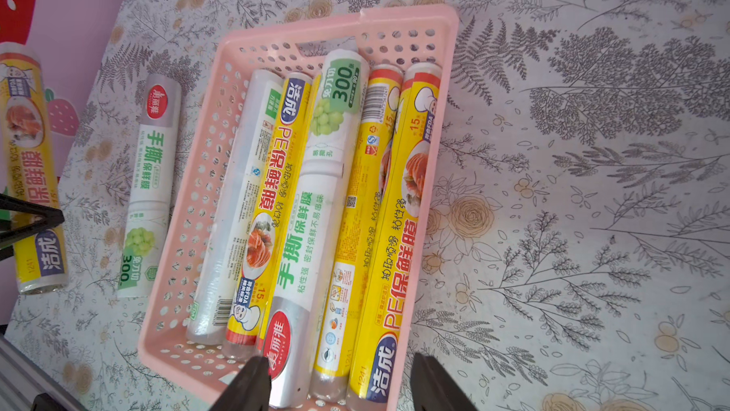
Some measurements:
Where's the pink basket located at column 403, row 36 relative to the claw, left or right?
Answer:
right
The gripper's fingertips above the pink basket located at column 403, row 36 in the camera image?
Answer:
no
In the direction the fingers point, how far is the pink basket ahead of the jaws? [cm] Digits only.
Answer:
23.2
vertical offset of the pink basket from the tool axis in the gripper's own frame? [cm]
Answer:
up by 11.7
